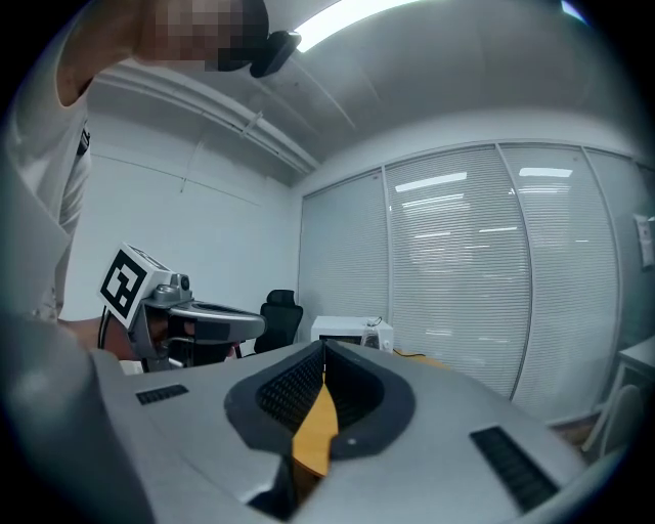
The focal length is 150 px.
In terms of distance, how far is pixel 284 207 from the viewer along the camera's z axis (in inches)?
77.11

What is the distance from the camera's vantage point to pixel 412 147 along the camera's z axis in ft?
3.901

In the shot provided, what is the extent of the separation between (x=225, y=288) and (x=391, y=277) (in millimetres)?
1491

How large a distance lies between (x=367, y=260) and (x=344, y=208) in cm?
62.4

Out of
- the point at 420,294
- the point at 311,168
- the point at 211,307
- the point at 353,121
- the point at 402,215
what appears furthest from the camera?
the point at 311,168

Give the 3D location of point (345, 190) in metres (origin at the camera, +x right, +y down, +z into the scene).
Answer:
(0.195, -0.788, 1.595)

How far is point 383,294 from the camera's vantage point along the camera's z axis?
1.245m

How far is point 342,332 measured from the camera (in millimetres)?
735

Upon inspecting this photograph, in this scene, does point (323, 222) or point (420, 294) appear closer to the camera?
point (420, 294)

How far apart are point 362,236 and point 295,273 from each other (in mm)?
917

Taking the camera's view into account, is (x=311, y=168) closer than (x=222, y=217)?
No

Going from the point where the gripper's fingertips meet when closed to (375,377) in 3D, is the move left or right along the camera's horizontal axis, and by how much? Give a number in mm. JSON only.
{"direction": "right", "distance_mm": 27}

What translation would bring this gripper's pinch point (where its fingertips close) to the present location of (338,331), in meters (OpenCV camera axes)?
(0.060, 0.289, 0.629)

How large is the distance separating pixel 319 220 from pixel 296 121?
1.335m

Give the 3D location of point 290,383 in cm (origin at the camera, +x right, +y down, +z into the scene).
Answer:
(-1.8, 5.8, 6.3)

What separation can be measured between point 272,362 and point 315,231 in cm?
174.7

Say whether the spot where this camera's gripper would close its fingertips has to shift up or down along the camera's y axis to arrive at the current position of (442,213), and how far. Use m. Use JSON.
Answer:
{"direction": "up", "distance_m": 0.443}

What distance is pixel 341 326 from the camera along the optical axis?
29.56 inches

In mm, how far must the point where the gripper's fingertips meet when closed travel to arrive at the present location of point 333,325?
718

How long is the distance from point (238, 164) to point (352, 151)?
132.0cm

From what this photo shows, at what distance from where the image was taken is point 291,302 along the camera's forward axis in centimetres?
153.5

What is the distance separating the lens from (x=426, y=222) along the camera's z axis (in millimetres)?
1096

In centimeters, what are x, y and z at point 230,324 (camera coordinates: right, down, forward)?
(-10.3, 6.6, 14.2)

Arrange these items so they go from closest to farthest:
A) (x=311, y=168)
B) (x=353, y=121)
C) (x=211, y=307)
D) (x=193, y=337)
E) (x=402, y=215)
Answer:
(x=193, y=337), (x=211, y=307), (x=402, y=215), (x=353, y=121), (x=311, y=168)

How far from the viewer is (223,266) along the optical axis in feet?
4.269

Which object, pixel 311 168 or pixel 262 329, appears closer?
pixel 262 329

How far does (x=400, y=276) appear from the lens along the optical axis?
1168mm
